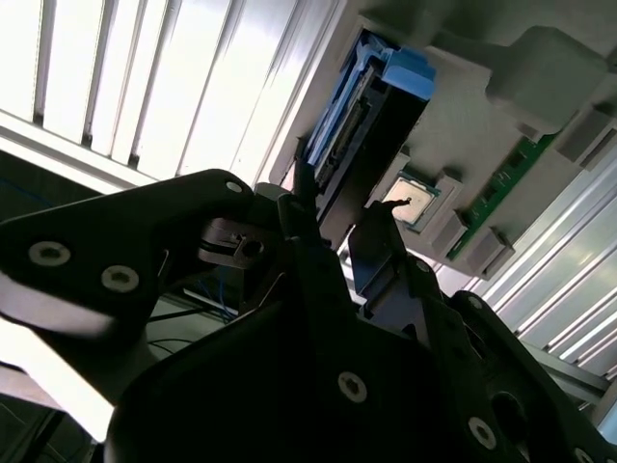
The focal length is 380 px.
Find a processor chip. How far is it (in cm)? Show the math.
Location: (406, 188)
Endpoints: (390, 188), (423, 211)
Apparent size = √((423 - 390)² + (211 - 188)²) = 40 px
Real size ≈ 3.3 cm
Distance from the camera = focal length · real size / apparent size = 380 · 3.3 / 40 = 31.4 cm
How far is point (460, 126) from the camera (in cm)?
27.4
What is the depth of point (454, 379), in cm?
7.4
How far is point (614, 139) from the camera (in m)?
0.25
